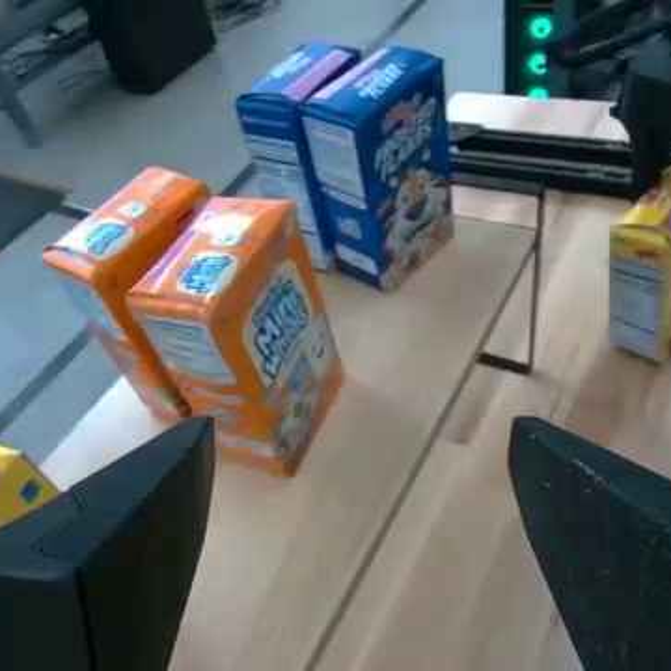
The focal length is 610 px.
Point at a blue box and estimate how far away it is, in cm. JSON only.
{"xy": [267, 105], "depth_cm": 32.7}
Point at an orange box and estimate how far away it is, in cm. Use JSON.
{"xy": [101, 258], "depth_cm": 25.8}
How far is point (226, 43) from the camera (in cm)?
356.3
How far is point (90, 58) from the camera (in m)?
3.767
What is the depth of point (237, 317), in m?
0.241
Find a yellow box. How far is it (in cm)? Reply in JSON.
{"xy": [657, 252], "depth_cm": 39.6}
